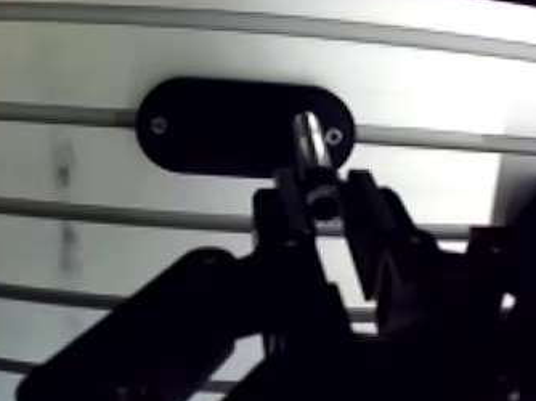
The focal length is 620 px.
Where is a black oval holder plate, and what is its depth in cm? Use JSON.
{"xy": [212, 122], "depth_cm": 28.5}
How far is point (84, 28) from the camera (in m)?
0.288
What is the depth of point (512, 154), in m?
0.303
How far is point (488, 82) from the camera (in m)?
0.294
